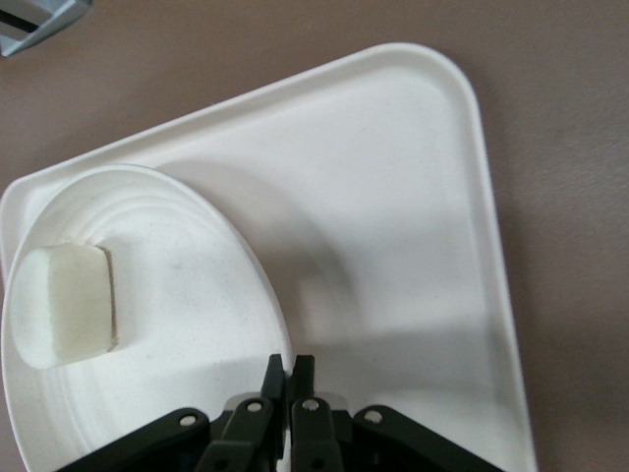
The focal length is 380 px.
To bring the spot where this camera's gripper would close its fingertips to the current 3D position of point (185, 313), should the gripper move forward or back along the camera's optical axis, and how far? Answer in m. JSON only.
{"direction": "forward", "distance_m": 0.037}

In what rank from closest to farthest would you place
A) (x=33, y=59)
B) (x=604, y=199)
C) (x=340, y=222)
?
(x=604, y=199), (x=340, y=222), (x=33, y=59)

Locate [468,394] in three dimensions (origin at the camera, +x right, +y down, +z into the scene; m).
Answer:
(0.059, 0.061, 0.147)

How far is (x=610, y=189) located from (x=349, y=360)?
0.387ft

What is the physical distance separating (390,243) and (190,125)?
0.117 m

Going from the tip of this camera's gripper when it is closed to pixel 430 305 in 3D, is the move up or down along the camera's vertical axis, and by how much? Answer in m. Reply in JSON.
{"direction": "up", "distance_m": 0.033}

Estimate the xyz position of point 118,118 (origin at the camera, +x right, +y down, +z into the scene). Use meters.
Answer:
(-0.118, -0.071, 0.224)

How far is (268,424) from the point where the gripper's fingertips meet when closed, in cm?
5.5

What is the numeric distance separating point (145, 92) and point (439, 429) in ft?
0.739

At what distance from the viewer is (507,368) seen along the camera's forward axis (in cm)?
14.2

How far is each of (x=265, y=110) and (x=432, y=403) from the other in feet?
0.482

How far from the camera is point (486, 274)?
0.143 metres

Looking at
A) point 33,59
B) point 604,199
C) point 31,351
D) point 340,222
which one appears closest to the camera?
point 604,199

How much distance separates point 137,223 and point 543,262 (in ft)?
0.635

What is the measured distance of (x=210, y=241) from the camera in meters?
0.190

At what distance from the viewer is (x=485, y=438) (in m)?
0.145

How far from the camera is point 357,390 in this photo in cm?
16.6

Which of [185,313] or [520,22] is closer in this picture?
[520,22]

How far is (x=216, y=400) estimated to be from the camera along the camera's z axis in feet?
0.640

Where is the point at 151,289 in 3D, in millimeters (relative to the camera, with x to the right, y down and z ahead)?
(-91, 29, 208)

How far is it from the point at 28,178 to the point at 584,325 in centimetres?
31.0

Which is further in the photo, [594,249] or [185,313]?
[185,313]

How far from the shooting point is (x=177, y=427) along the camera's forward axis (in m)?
0.106

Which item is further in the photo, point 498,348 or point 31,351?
point 31,351

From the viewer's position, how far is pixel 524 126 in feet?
0.459

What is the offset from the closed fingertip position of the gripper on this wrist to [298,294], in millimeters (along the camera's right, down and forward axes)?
(2, -33, 12)

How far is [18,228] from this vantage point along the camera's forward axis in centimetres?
25.6
